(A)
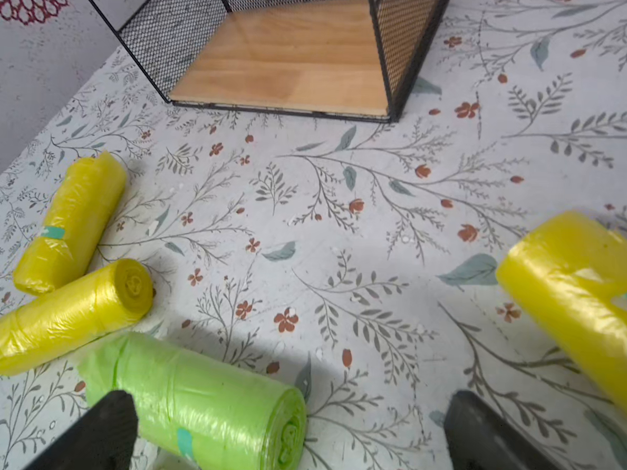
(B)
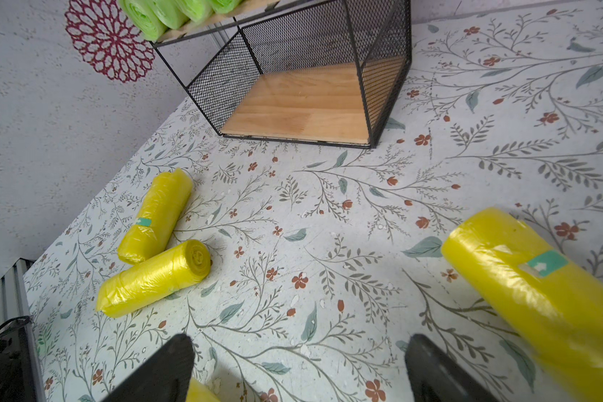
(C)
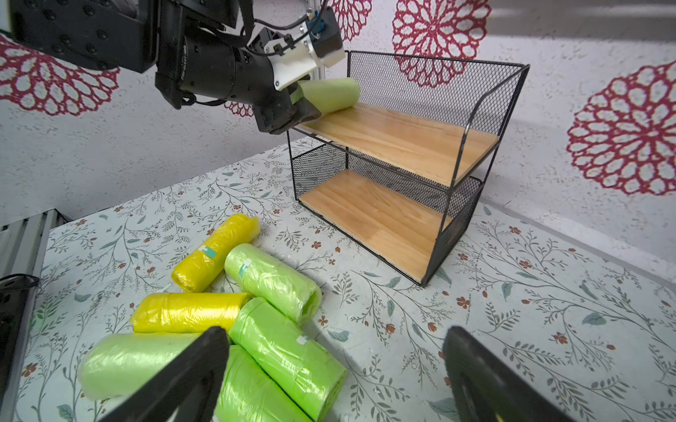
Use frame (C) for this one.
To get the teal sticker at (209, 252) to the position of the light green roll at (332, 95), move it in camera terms 181 mm to the right, 237 mm up and 46 mm forward.
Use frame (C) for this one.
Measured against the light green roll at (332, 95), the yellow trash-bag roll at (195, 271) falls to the left in the image.
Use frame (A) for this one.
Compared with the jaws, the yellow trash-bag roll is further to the left in the image.
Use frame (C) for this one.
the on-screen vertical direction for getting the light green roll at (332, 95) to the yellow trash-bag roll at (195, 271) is down
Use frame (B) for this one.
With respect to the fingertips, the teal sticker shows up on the right side of the frame.
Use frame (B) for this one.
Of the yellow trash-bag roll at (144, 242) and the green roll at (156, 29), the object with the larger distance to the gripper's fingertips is the green roll.
